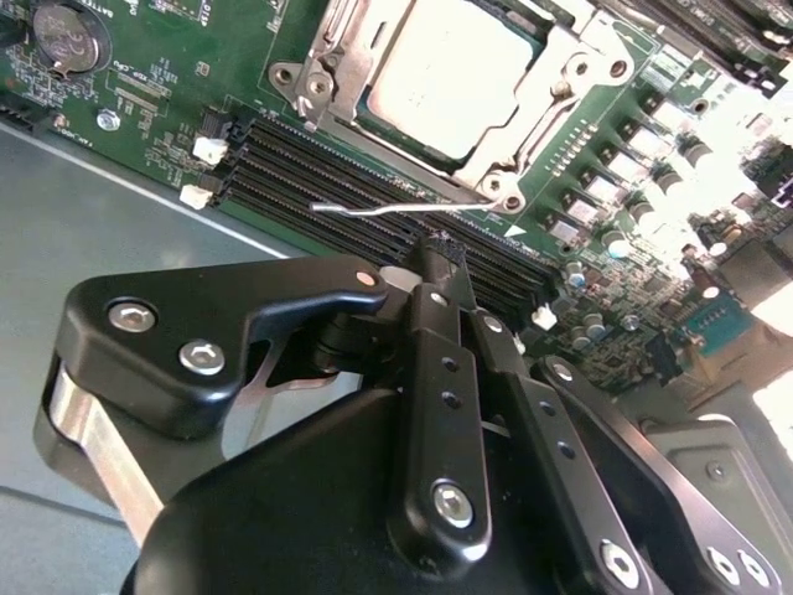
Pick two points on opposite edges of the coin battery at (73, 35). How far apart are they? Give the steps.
Real size ≈ 2.4 cm
Edges: (34, 46), (105, 28)
Apparent size = √((105 - 34)² + (46 - 28)²) = 73 px
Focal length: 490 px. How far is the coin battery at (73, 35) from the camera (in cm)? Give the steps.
Distance from the camera = focal length × real size / apparent size = 490 × 2.4 / 73 = 16.1 cm
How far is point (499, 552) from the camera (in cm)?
6.8
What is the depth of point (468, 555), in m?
0.06
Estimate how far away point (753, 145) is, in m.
0.17
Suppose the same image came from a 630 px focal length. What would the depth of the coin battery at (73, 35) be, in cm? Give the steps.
Distance from the camera = focal length × real size / apparent size = 630 × 2.4 / 73 = 20.7 cm
